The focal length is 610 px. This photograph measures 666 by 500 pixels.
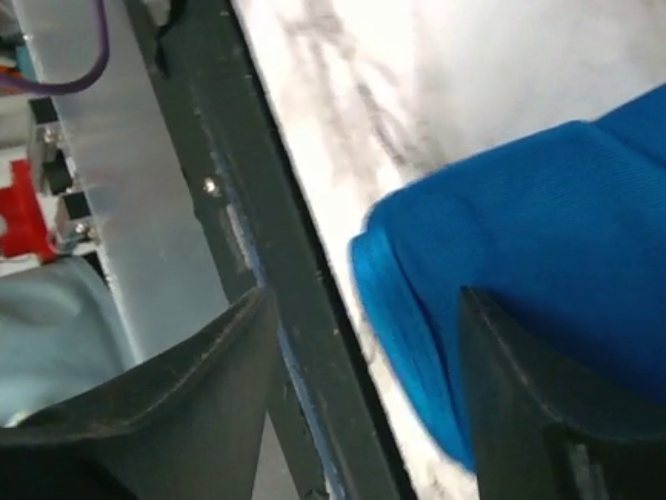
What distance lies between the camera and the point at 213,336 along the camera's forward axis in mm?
114

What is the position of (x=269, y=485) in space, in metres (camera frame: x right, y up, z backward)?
(-0.043, -0.164, -0.434)

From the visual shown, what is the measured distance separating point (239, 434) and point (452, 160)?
0.095 metres

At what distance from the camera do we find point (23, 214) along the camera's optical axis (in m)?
0.974

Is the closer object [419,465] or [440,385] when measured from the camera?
[440,385]

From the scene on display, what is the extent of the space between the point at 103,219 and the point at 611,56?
630 millimetres

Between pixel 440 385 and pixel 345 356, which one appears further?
pixel 345 356

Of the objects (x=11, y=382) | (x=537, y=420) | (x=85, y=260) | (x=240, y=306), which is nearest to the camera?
(x=537, y=420)

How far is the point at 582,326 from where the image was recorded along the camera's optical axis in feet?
0.393

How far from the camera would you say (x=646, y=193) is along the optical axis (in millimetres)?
100

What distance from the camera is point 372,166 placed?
0.203 m

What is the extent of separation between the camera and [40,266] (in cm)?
97.2

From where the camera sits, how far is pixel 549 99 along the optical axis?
0.132 m

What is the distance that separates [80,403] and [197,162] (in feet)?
0.893

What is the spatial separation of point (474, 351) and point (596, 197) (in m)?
0.037

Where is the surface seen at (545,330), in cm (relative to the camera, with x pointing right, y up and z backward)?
(4.6, -1.7, -12.8)

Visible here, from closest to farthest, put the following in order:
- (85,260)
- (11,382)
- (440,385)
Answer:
1. (440,385)
2. (11,382)
3. (85,260)

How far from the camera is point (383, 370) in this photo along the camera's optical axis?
9.45 inches

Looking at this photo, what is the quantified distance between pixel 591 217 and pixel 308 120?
0.140 metres

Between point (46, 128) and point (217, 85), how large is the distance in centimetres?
52.6

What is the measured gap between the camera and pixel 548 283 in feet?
0.408

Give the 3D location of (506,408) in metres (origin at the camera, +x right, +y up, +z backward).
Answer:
(0.024, -0.022, -0.083)
